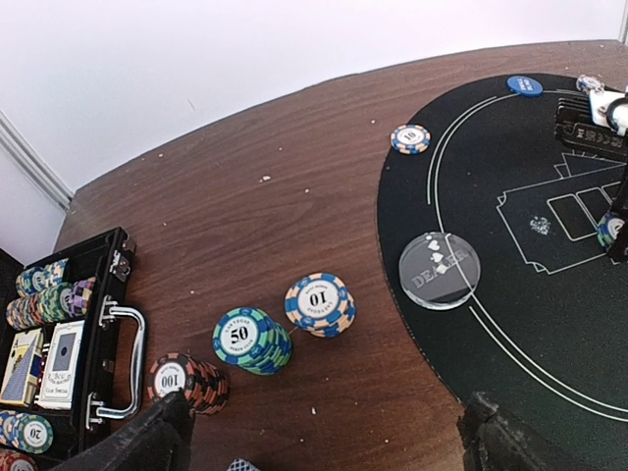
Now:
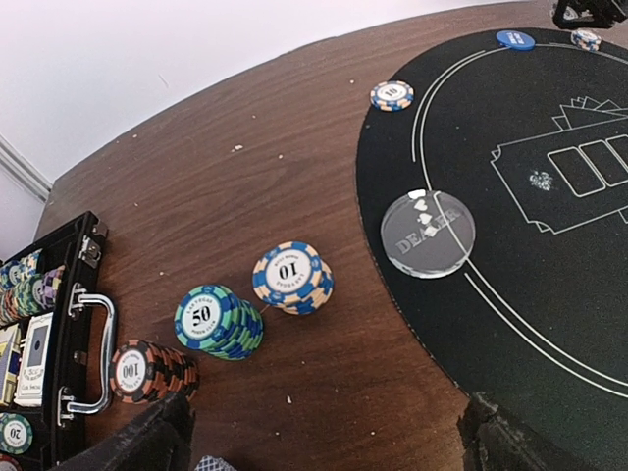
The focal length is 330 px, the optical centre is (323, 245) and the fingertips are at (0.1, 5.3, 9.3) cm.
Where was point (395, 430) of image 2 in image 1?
[406, 438]
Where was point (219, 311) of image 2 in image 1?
[256, 331]
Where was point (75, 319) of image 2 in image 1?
[105, 329]
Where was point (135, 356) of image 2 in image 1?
[175, 368]
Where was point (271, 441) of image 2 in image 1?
[295, 446]
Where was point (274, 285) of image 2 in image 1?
[305, 310]
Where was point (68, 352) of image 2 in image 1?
[97, 360]
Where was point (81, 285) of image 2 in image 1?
[112, 297]
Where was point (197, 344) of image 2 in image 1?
[236, 360]
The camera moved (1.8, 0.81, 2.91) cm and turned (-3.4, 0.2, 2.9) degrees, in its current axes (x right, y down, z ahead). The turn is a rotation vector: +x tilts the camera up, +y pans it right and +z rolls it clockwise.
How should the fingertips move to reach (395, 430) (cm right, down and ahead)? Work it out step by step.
Same point in image 1: (406, 438)
Lens distortion: too large to triangulate
Depth ~ 15.4 cm
Right of the camera ~ 3.9 cm
Down from the camera ~ 9.8 cm
From the fingertips = (right, down, depth) - fingertips = (3.9, 9.8, 15.4) - (0.1, 5.3, 9.3) = (3.8, 4.5, 6.1) cm
If I closed now, would that point be between the fingertips? no
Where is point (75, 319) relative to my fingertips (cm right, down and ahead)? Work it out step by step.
Same point in image 1: (105, 329)
Lens distortion: too large to triangulate
Depth ~ 22.6 cm
Right of the camera ~ -21.5 cm
Down from the camera ~ 6.4 cm
From the fingertips = (right, down, depth) - fingertips = (-21.5, 6.4, 22.6) - (0.1, 5.3, 9.3) = (-21.6, 1.1, 13.3) cm
If I closed now, would that point be between the fingertips? no
